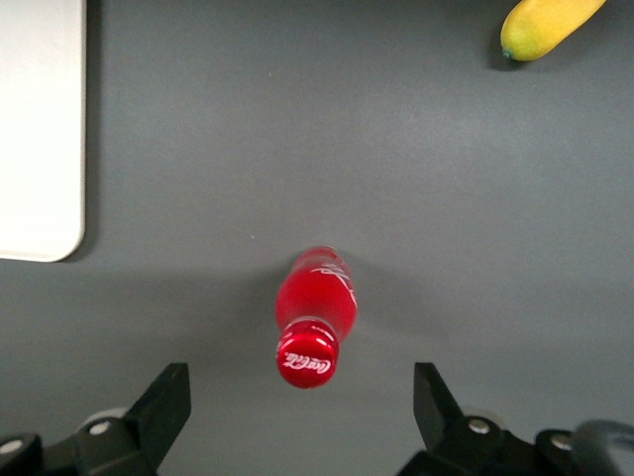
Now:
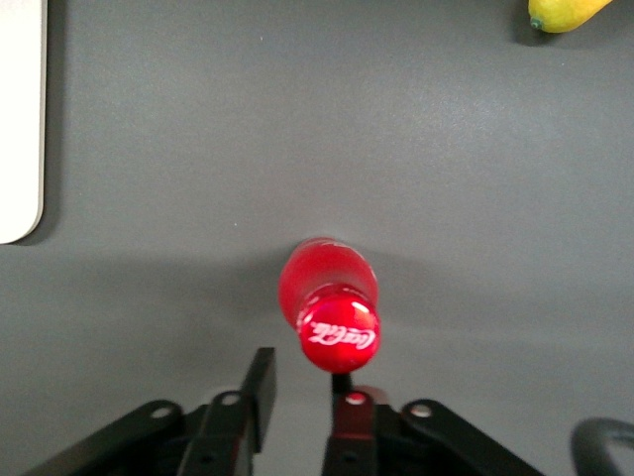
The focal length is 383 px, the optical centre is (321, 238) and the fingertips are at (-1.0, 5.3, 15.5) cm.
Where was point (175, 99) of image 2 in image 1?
[197, 130]
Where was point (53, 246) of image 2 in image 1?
[94, 262]
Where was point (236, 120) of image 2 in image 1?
[250, 146]
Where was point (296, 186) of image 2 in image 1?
[304, 202]
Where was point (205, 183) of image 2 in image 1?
[224, 202]
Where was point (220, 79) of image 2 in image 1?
[235, 111]
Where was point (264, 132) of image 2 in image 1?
[274, 155]
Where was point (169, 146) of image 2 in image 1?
[192, 170]
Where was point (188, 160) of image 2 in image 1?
[209, 182]
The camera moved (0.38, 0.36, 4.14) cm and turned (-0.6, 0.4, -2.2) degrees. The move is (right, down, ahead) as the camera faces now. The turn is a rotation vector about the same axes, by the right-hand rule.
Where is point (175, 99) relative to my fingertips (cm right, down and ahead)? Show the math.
Match in image 1: (197, 130)
Lens distortion: small
With the camera's turn undone = (197, 130) rotated by (0.6, -0.4, 2.2) degrees = (198, 121)
Shift in x = 198 - 175 = 23 px
Pixels from centre = 198 - 321 = -123 px
Depth = (focal length * move right - pixels from centre * move ahead) / shift = (383 * 0.38 - (-123) * 4.14) / 23 = (145.54 - (-509.22)) / 23 = 654.76 / 23 = 28.5 cm
Right of the camera = (x - centre x) * depth / focal length = (175 - 321) * 28.5 / 383 = -10.9 cm
Down from the camera = (y - centre y) * depth / focal length = (99 - 238) * 28.5 / 383 = -10.3 cm
Offset = (right, down, depth) - fingertips = (-10.9, -10.3, 28.5) - (-1.0, 5.3, 15.5) = (-9.9, -15.6, 13.0) cm
Between the fingers? no
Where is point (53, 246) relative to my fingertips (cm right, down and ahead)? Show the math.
Match in image 1: (94, 262)
Lens distortion: small
With the camera's turn undone = (94, 262) rotated by (0.6, -0.4, 2.2) degrees = (90, 249)
Shift in x = 90 - 53 = 37 px
Pixels from centre = 90 - 321 = -231 px
Depth = (focal length * move right - pixels from centre * move ahead) / shift = (383 * 0.38 - (-231) * 4.14) / 37 = (145.54 - (-956.34)) / 37 = 1101.88 / 37 = 29.8 cm
Right of the camera: about -21.1 cm
Down from the camera: about 0.6 cm
Offset = (right, down, depth) - fingertips = (-21.1, 0.6, 29.8) - (-1.0, 5.3, 15.5) = (-20.1, -4.7, 14.3) cm
Between the fingers? no
